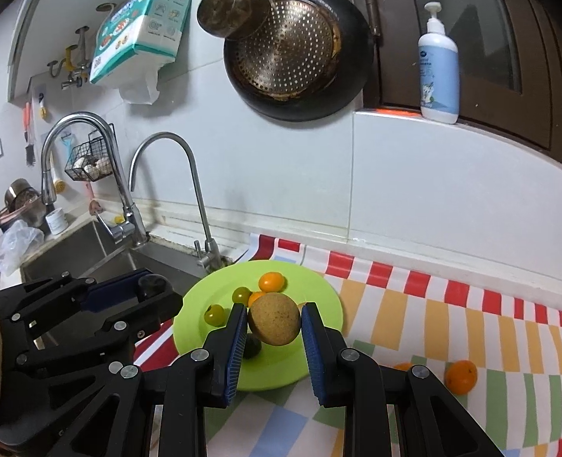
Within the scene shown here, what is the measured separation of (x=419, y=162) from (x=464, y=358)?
0.267 metres

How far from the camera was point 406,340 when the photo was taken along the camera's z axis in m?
0.248

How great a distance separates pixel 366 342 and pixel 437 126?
0.293 meters

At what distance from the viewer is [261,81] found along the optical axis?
28.5 centimetres

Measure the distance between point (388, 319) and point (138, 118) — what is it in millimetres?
671

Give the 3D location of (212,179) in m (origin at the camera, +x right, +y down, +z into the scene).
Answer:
(-0.138, -0.100, 0.465)

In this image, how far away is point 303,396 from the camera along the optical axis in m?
0.201

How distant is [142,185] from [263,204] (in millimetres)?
399

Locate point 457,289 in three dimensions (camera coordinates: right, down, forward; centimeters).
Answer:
(28.2, 9.0, 29.5)

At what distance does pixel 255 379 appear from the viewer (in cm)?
20.9

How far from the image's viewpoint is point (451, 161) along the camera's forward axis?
0.255 meters

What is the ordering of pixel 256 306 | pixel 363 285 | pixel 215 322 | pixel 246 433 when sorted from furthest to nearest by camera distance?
pixel 363 285
pixel 215 322
pixel 246 433
pixel 256 306

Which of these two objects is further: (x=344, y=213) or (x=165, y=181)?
(x=165, y=181)

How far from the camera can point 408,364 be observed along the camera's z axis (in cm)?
19.1

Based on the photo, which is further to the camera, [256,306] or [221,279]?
[221,279]

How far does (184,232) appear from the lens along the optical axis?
0.539 meters

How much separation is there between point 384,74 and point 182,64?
36.5cm

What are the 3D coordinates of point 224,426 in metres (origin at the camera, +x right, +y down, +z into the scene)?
(-0.055, 0.192, 0.170)

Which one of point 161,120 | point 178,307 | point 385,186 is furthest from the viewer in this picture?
point 161,120

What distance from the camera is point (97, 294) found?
0.379 ft

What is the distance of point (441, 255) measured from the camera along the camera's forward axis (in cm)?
31.5

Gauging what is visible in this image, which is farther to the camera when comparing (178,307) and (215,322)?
(215,322)

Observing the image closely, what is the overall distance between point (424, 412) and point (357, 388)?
2.3 centimetres
